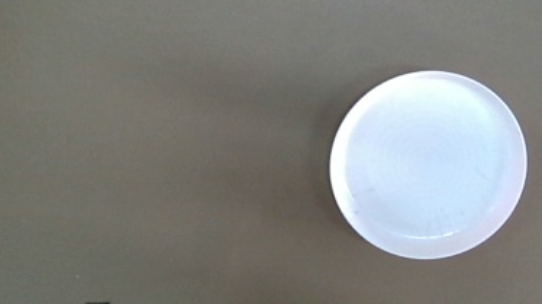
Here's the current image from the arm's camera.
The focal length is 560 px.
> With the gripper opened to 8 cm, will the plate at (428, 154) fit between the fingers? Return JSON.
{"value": false}
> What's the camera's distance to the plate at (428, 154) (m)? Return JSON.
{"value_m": 0.541}
